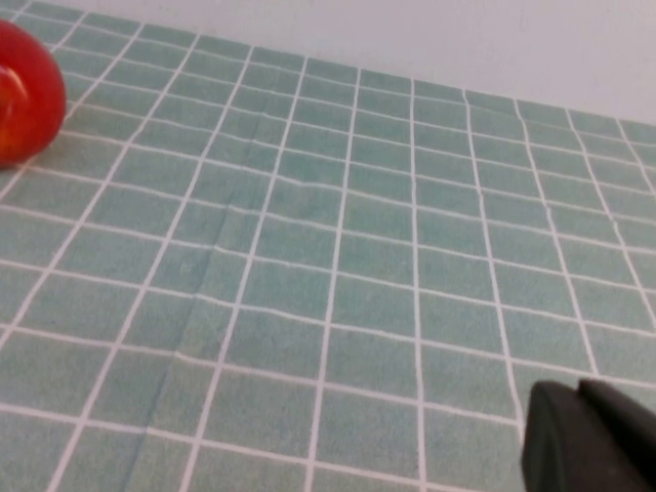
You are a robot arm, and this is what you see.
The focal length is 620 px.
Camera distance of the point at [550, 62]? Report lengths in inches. 20.6 inches
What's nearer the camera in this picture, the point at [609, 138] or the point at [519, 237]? The point at [519, 237]
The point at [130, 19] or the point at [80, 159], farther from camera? The point at [130, 19]
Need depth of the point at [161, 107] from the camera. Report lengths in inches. 17.2 inches
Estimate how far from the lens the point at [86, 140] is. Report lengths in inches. 15.4 inches
